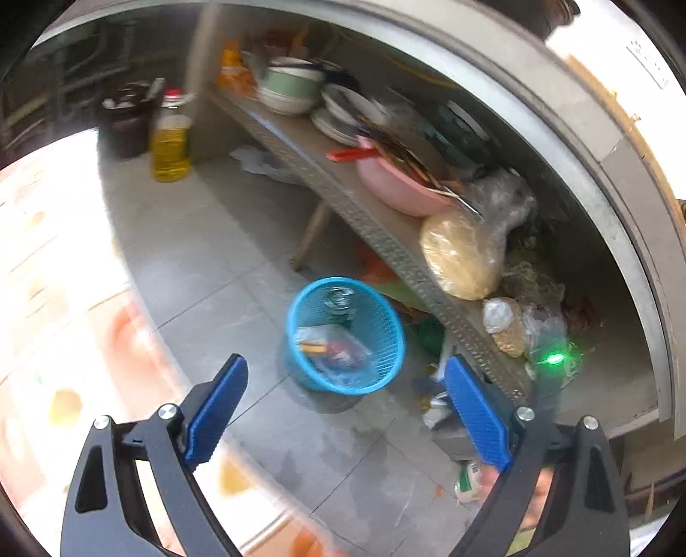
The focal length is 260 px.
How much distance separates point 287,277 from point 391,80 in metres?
0.741

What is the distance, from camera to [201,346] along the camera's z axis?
574mm

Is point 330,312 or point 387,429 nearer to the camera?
point 330,312

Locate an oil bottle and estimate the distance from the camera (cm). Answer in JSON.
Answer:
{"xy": [172, 146], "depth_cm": 65.9}

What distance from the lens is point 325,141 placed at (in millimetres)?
572

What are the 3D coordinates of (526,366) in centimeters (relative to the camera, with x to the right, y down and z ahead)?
(40.1, 16.9, 45.6)

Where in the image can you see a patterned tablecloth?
(64,300)

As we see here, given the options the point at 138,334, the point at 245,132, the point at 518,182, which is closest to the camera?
the point at 138,334

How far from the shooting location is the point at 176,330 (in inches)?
22.10

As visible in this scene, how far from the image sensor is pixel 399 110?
56.2 cm

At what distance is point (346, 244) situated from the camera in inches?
36.53

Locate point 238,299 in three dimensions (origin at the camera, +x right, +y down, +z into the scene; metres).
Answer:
(-0.281, 0.028, 0.678)

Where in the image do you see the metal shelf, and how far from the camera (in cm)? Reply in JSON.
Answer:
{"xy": [386, 232], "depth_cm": 48.9}

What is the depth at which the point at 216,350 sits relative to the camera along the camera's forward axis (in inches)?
23.09

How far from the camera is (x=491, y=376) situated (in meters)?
0.473

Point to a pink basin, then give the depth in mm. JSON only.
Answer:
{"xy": [399, 189], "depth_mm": 465}

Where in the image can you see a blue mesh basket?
[300,300]

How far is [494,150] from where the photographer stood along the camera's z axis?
21.85 inches

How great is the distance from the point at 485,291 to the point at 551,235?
0.366 meters

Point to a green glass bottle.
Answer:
(339,300)

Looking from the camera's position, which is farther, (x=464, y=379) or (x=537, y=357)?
(x=537, y=357)

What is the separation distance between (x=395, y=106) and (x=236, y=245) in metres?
0.609

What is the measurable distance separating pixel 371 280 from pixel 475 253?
0.331 metres
